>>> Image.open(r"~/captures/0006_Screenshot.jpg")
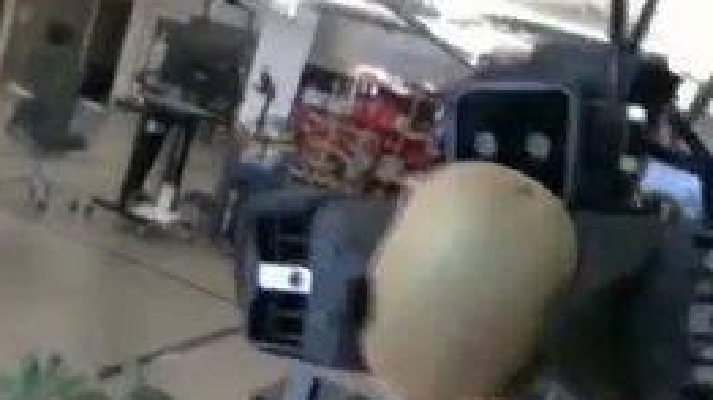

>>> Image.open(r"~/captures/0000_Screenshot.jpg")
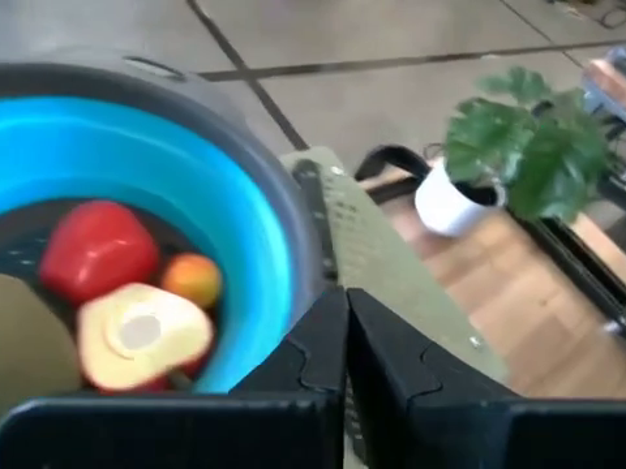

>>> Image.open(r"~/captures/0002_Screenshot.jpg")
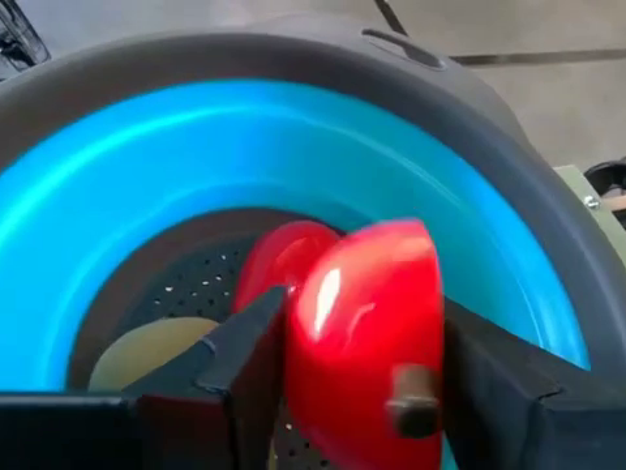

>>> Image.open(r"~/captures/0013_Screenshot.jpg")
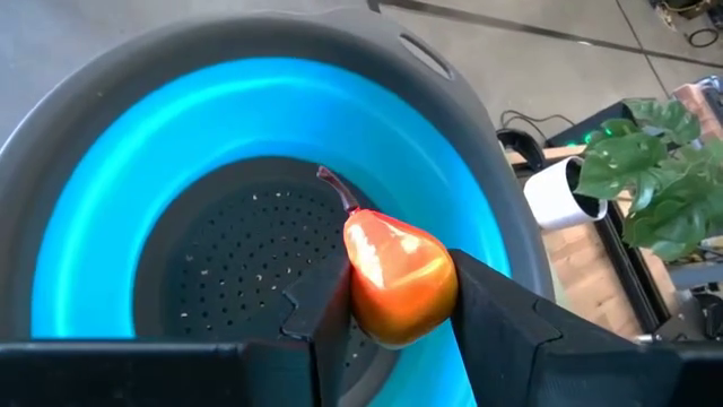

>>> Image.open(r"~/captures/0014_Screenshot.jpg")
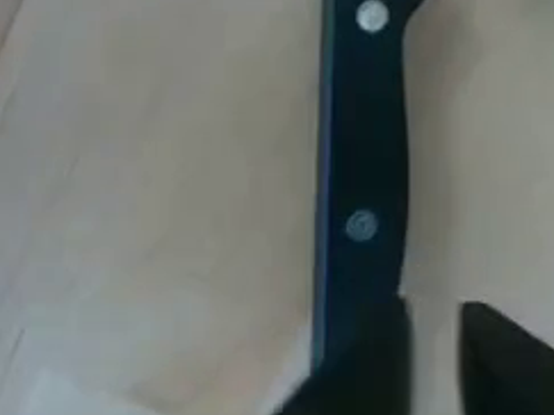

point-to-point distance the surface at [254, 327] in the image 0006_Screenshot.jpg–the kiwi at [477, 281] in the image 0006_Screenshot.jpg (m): 0.13
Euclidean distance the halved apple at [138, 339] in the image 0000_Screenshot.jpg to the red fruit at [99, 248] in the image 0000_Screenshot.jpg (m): 0.06
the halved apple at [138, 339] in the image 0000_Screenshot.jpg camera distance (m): 0.18
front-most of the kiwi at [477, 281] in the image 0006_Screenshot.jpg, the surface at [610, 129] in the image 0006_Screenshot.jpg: kiwi at [477, 281] in the image 0006_Screenshot.jpg
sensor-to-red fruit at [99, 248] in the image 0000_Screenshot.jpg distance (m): 0.21
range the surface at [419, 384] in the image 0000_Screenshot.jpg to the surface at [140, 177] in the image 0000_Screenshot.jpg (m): 0.22
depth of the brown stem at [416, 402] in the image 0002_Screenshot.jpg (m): 0.07
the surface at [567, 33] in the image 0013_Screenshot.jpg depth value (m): 3.41
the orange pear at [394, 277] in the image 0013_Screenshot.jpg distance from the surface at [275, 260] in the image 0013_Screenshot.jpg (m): 0.11
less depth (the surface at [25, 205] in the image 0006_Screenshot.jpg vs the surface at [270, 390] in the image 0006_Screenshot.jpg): surface at [270, 390] in the image 0006_Screenshot.jpg
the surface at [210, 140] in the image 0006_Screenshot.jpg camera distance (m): 5.19
